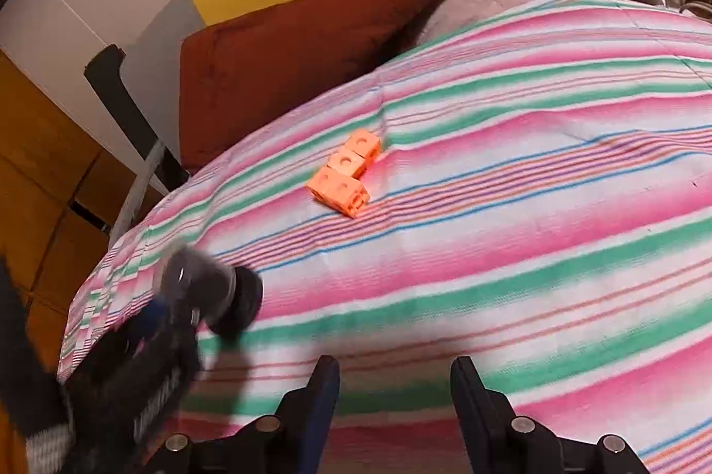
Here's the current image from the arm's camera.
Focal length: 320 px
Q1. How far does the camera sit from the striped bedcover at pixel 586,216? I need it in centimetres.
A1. 14.9 centimetres.

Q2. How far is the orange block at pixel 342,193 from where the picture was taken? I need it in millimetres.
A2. 198 millimetres.

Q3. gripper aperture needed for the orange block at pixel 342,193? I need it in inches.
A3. 0.9 inches.

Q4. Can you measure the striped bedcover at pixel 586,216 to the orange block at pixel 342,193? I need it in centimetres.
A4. 14.8 centimetres.

